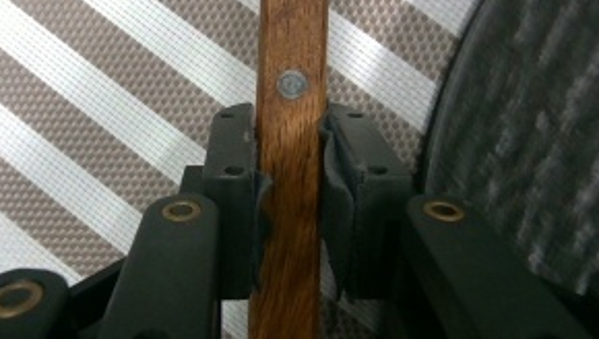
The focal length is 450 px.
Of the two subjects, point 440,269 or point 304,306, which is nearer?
point 440,269

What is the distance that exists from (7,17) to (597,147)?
146 millimetres

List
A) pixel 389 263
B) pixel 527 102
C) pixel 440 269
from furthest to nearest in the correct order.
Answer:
pixel 527 102, pixel 389 263, pixel 440 269

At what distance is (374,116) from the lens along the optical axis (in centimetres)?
11.2

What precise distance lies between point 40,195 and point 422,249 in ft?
0.308

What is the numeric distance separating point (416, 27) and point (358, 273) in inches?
2.45

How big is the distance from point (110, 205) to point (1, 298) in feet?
0.176

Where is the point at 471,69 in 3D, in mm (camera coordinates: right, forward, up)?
(40, 107, 23)

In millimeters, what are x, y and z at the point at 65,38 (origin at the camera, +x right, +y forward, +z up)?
(-59, 107, 33)

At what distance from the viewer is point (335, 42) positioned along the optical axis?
4.41 inches

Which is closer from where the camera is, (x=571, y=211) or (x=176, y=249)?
(x=176, y=249)

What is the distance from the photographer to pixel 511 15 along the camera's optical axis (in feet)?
0.351

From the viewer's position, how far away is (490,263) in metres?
0.066

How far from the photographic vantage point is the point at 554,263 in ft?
0.355

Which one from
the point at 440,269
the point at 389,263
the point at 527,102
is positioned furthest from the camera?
the point at 527,102

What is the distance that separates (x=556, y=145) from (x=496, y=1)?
0.118 ft

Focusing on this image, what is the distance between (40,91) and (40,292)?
2.70 inches

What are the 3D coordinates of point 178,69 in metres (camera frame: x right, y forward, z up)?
(-0.030, 0.108, 0.025)

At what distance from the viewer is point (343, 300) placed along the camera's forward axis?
0.365ft

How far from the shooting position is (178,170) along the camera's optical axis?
0.110 metres

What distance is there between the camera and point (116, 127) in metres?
0.109

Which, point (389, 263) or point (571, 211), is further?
point (571, 211)

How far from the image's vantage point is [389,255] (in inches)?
3.31
